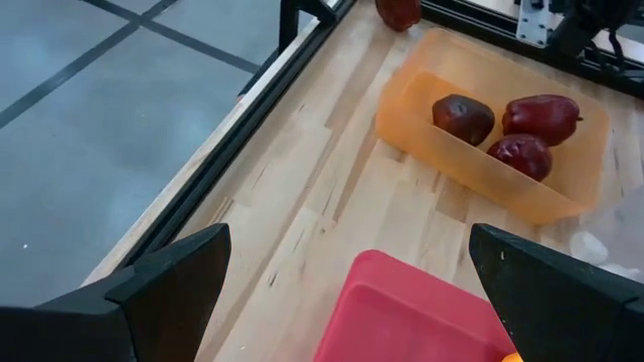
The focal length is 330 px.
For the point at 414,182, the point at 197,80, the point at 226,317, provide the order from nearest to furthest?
the point at 226,317, the point at 414,182, the point at 197,80

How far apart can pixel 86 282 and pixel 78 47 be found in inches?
72.16

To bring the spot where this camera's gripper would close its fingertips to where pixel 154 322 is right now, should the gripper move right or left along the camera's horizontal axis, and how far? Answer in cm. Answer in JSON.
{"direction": "left", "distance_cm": 4.5}

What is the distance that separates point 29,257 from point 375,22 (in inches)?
52.22

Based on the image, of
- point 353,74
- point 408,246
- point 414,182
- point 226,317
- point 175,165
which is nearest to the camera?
point 226,317

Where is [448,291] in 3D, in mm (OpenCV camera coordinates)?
(107, 93, 280)

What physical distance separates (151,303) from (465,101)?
1.332 ft

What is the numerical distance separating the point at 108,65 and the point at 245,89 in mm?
680

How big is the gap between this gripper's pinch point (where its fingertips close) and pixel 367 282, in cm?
22.4

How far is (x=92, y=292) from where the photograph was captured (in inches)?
2.46

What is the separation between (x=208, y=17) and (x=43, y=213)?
51.84 inches

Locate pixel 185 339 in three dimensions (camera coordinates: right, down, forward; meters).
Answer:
(-0.034, 0.038, 0.080)

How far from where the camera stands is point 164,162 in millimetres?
1342

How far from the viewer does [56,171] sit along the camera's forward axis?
1.26 m

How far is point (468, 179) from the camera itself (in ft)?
1.27

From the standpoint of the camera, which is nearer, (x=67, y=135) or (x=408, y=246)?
(x=408, y=246)

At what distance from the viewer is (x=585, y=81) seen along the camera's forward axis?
541 millimetres

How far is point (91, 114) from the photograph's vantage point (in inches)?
55.85

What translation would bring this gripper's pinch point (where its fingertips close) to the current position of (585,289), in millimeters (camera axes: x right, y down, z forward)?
(43, 2, -44)

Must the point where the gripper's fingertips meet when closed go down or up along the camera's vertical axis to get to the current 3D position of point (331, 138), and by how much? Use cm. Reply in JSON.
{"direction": "up", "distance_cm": 7.7}

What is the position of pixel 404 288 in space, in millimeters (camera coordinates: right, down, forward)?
(75, 98, 305)

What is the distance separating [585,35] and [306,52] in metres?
0.44

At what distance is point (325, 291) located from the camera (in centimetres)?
31.7

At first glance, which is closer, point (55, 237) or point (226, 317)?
point (226, 317)

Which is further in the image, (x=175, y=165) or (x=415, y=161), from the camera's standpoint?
(x=175, y=165)

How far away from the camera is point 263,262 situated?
0.32 m

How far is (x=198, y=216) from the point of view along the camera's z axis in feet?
1.11
